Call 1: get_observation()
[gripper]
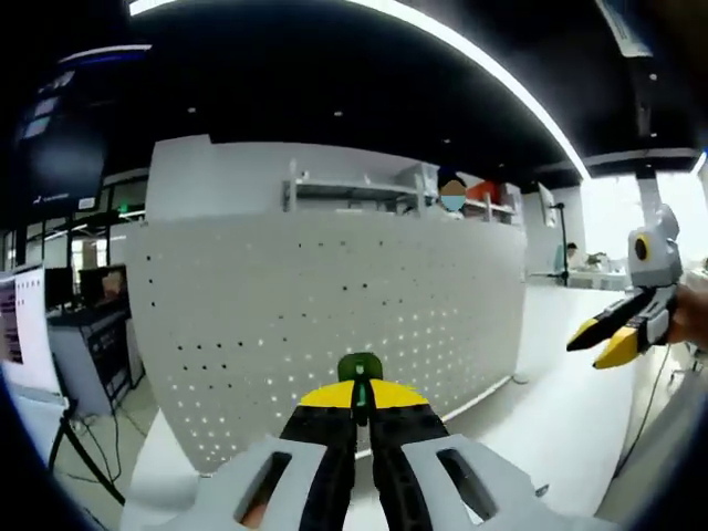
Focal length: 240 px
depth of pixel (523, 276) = 17.7 inches.
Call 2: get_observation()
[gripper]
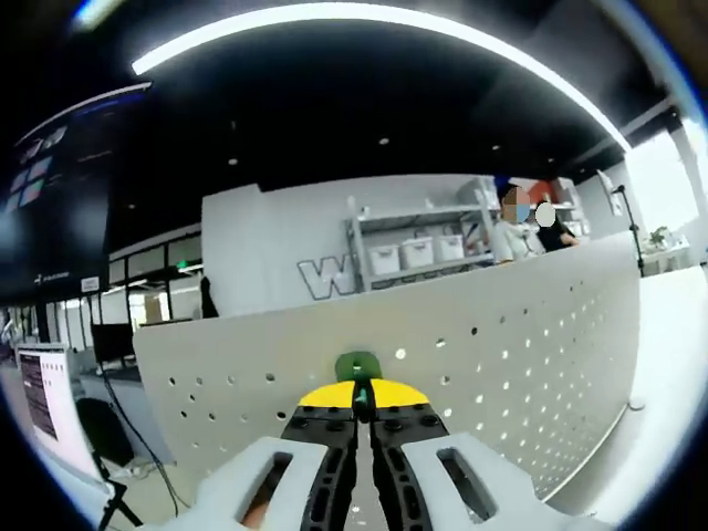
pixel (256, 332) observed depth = 4.7 inches.
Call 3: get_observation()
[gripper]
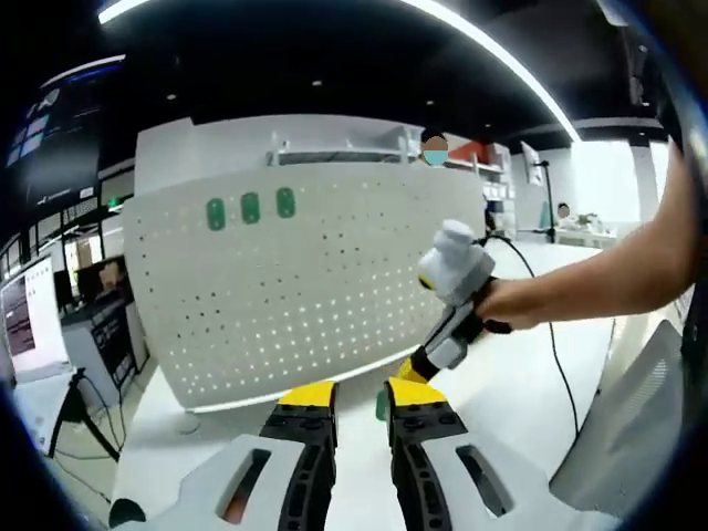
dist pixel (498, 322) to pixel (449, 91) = 129.1 inches.
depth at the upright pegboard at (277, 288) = 13.0 inches.
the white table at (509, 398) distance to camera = 10.5 inches.
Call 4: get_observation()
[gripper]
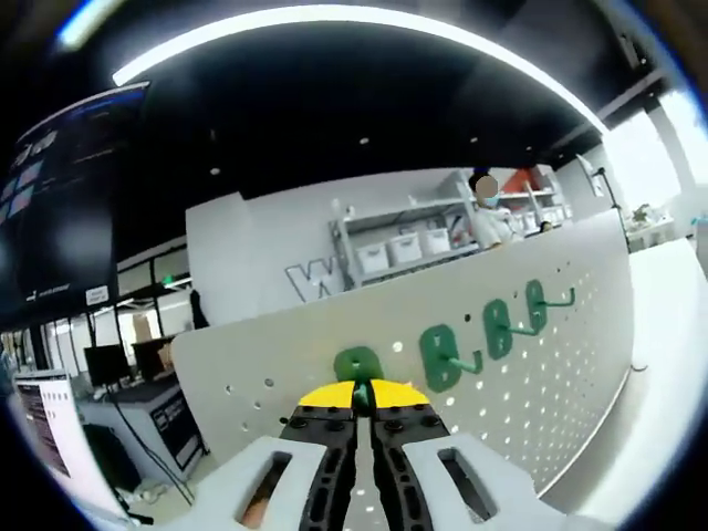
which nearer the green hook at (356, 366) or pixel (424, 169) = The green hook at (356, 366).
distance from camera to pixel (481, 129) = 92.9 inches.
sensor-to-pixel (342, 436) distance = 2.4 inches.
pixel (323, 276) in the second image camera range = 102.2 inches.
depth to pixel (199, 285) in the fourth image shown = 84.7 inches.
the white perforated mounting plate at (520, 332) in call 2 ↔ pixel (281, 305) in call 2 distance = 100.2 inches.
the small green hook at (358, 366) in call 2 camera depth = 4.7 inches.
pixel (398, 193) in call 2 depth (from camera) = 112.5 inches.
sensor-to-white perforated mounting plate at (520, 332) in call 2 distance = 5.5 inches.
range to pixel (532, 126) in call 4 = 90.5 inches.
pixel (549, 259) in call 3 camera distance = 39.3 inches.
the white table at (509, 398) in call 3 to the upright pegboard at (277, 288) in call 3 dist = 15.7 inches.
